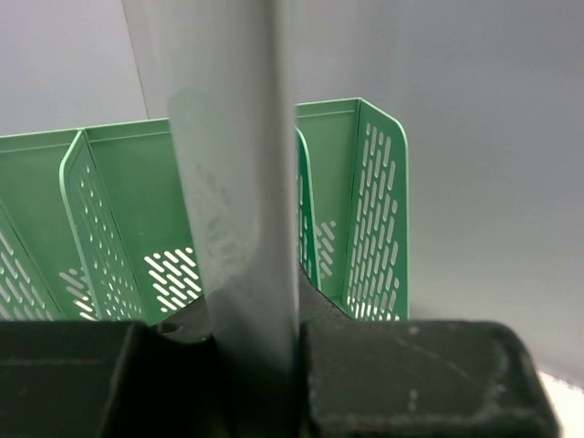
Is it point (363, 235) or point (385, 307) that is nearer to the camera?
point (385, 307)

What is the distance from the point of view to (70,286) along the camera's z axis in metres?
0.36

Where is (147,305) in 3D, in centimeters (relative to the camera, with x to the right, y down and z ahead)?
(-15.2, 9.1, 39.3)

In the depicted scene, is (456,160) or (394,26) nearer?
(394,26)

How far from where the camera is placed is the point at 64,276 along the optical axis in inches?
13.81

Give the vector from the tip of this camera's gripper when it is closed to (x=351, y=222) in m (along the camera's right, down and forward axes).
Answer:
(0.077, -0.017, 0.236)

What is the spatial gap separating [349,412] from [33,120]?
528 mm

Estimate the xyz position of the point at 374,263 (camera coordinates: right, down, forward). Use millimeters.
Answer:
(88, 40, 353)

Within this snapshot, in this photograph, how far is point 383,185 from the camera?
312mm

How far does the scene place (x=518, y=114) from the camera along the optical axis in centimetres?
30.6

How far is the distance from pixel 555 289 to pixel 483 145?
171mm

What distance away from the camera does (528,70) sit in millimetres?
287

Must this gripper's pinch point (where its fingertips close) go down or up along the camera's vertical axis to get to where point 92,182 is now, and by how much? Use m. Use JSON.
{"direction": "up", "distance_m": 0.049}

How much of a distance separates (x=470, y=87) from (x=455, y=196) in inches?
4.36

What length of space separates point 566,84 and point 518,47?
0.05 m

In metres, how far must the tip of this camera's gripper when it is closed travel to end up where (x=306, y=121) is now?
0.20

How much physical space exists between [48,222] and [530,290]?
0.48 m

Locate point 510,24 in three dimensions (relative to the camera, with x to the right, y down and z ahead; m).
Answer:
(0.177, -0.156, 0.279)

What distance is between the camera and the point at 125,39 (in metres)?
0.50

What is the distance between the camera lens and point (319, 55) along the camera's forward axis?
14.72 inches

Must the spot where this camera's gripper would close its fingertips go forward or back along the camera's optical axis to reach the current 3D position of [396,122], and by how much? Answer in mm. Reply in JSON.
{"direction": "forward", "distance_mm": 126}

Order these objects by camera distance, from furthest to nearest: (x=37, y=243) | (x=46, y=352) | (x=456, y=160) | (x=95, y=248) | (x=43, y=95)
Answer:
(x=43, y=95) → (x=456, y=160) → (x=37, y=243) → (x=95, y=248) → (x=46, y=352)

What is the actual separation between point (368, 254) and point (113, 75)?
0.43 m

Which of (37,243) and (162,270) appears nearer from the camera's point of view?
(37,243)

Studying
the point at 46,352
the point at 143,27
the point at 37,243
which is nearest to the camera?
the point at 46,352

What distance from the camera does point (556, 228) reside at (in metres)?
0.34

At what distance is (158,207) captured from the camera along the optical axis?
1.095ft
